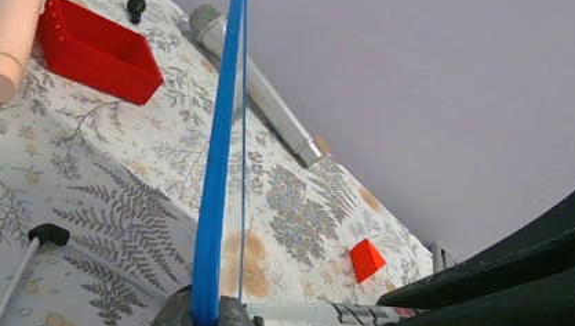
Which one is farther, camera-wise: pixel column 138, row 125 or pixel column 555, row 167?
Pixel column 555, row 167
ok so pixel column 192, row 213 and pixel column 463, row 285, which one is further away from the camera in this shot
Pixel column 192, row 213
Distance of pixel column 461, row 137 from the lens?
82.4 cm
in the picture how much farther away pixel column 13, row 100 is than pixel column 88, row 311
8.4 cm
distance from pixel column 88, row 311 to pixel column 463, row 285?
20.4 cm
